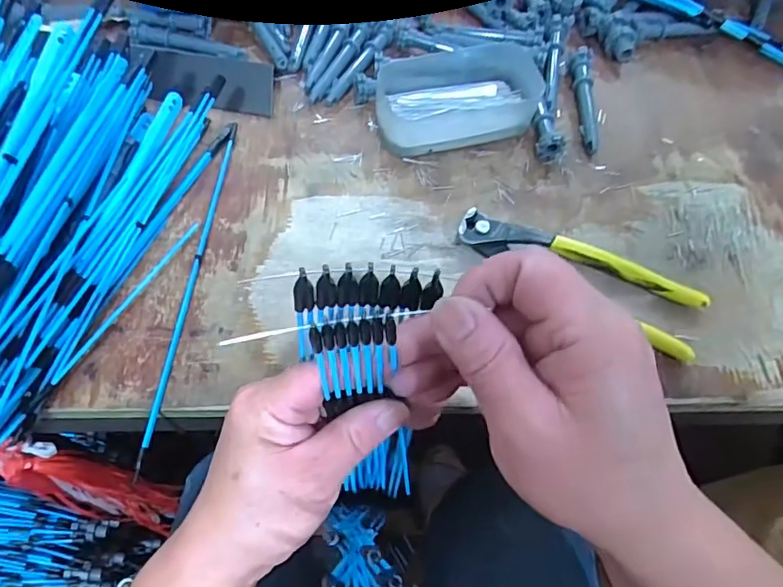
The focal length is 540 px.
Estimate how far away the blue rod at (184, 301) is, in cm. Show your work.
Edges: (236, 124), (136, 478)
Real size ≈ 24.4 cm
Apparent size = √((236 − 136)² + (478 − 124)²) = 368 px
Distance = focal length × real size / apparent size = 540 × 24.4 / 368 = 35.8 cm
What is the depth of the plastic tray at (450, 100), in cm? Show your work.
Edges: (375, 112), (544, 84)
Real size ≈ 13.1 cm
Apparent size = √((544 − 375)² + (112 − 84)²) = 171 px
Distance = focal length × real size / apparent size = 540 × 13.1 / 171 = 41.4 cm
